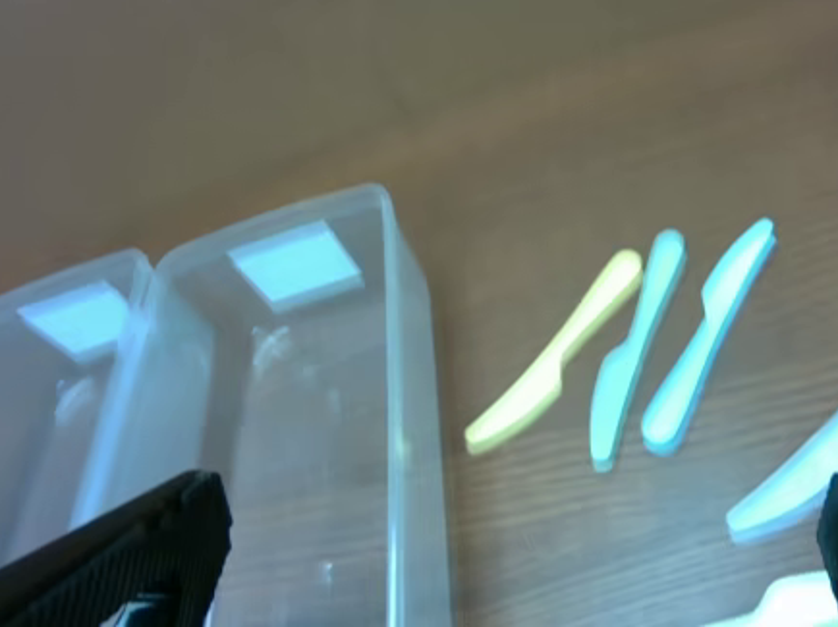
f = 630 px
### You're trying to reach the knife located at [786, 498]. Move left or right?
Right.

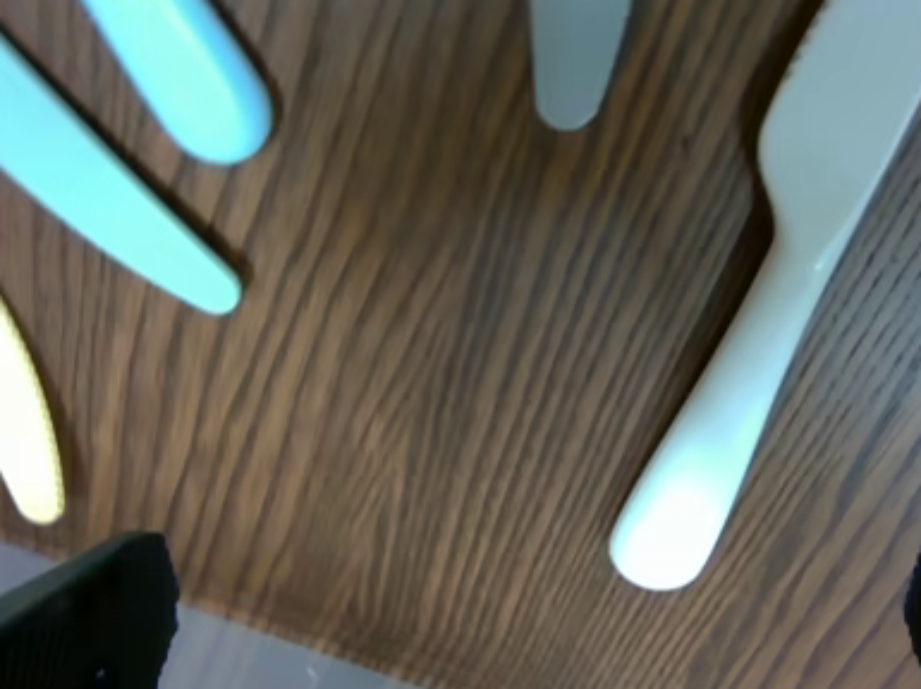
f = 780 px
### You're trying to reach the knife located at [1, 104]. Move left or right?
Left.

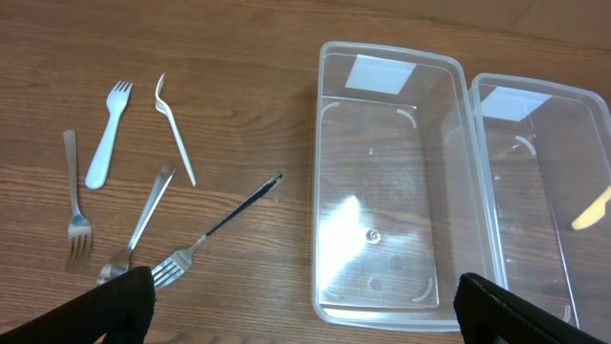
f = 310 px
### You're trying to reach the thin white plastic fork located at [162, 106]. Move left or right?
Left.

